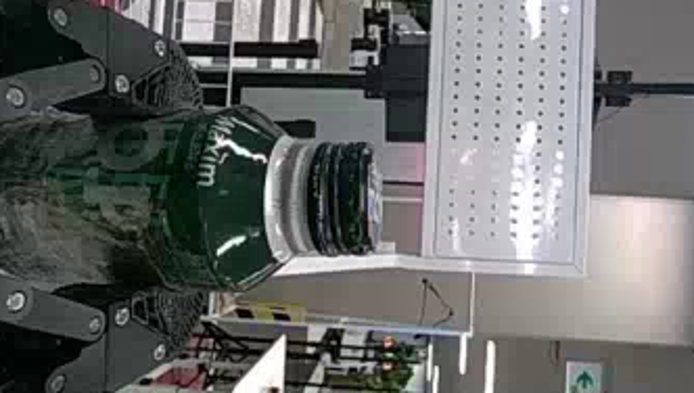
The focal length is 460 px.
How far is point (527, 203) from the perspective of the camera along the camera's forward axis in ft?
1.704

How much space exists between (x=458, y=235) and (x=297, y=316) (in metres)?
1.760

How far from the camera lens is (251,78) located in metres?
1.519

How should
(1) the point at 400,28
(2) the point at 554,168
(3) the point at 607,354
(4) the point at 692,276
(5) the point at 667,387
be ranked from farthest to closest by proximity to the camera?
(1) the point at 400,28 → (3) the point at 607,354 → (5) the point at 667,387 → (4) the point at 692,276 → (2) the point at 554,168

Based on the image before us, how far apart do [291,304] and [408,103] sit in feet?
3.916

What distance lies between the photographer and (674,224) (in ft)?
6.678

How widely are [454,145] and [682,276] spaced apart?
6.883ft

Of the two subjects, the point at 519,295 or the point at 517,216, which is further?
the point at 519,295

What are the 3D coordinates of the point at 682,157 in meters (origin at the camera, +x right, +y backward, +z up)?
(1.758, -2.291, 0.203)

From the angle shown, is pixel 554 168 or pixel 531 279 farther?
pixel 531 279

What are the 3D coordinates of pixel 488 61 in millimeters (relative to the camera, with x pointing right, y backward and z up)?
(168, -531, 160)

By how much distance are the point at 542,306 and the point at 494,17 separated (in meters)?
1.855

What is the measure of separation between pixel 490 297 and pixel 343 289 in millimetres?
692

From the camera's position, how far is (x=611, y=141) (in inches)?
101.09

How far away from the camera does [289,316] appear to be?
2.170 metres

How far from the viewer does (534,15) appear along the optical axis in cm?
53.0

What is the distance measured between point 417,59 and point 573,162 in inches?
43.11

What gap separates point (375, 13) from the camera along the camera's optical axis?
27.145ft

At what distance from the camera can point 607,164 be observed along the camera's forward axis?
2.573m

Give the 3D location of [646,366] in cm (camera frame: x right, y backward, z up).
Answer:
(166.5, -243.3, -94.7)

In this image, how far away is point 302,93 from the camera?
7.598ft

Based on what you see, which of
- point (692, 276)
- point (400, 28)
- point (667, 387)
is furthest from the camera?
point (400, 28)

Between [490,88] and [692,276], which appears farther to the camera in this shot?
[692,276]
